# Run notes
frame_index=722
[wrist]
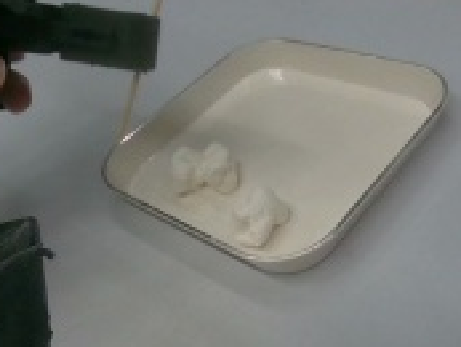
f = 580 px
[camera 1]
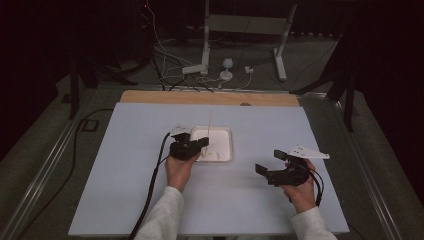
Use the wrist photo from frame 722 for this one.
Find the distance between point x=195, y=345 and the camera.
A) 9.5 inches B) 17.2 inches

A

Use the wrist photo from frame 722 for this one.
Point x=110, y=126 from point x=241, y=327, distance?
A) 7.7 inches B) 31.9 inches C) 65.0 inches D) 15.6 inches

A

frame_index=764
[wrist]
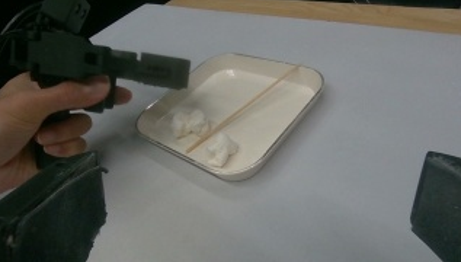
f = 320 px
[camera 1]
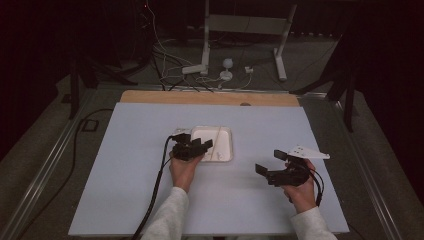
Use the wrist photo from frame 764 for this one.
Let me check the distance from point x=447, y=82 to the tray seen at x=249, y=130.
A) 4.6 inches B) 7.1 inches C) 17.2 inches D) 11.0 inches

B

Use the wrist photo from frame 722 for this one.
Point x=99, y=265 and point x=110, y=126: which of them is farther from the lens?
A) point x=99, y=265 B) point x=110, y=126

B

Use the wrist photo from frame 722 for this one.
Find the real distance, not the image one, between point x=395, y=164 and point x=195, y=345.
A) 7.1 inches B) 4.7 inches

B

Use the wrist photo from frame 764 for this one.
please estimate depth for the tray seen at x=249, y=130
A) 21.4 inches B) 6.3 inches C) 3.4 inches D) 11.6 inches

D

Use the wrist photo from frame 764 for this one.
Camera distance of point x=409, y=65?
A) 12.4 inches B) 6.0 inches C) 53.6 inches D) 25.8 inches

A

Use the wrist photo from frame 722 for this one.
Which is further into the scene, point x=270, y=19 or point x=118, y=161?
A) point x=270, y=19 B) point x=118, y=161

A

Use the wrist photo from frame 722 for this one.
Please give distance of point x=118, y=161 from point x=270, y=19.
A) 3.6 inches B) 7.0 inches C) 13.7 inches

B

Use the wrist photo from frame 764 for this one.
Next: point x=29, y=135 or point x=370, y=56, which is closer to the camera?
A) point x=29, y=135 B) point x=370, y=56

A

